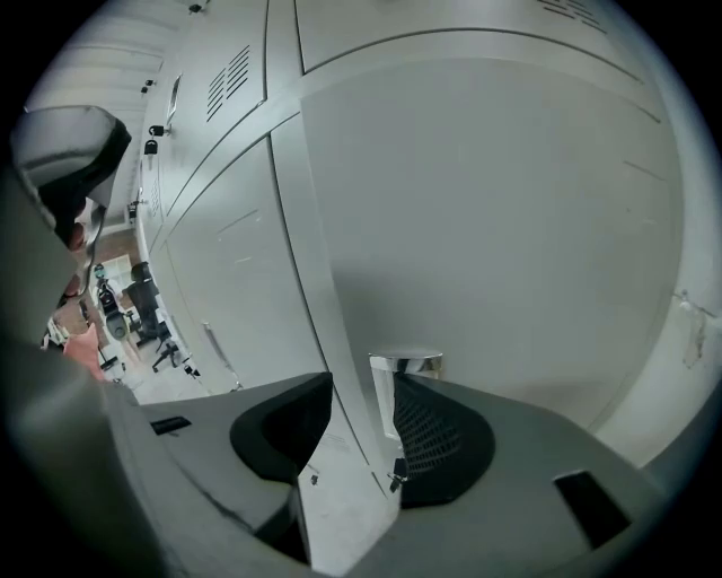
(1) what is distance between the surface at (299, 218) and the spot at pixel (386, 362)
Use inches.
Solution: 4.3 in
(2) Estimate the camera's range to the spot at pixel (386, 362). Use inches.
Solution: 4.4 in
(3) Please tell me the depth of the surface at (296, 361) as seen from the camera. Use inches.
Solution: 5.6 in
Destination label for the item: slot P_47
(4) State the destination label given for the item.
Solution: Slot P_47
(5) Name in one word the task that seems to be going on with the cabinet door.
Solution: Opening
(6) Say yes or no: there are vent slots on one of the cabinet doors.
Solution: Yes
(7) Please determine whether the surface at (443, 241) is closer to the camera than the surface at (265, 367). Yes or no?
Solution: Yes
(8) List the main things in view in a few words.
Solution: Gripper jaws, grey metal cabinets, keys, handle, office chair
